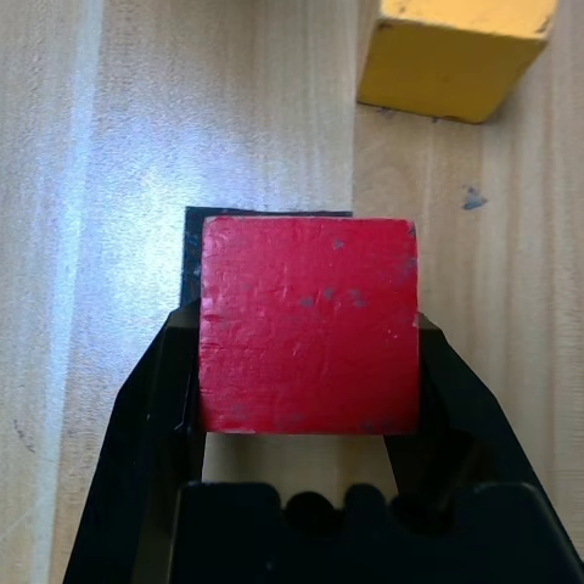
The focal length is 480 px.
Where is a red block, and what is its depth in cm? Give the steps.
Location: (308, 323)
Opposite edges: (200, 323), (418, 325)
Size in the image = sqrt((418 - 200)**2 + (325 - 323)**2) = 218 px
True size ~ 4.0 cm
Distance = focal length * true size / size in the image = 480 * 4.0 / 218 = 8.8 cm
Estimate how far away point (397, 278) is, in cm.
9.0
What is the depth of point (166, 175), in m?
0.146
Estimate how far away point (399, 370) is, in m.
0.088
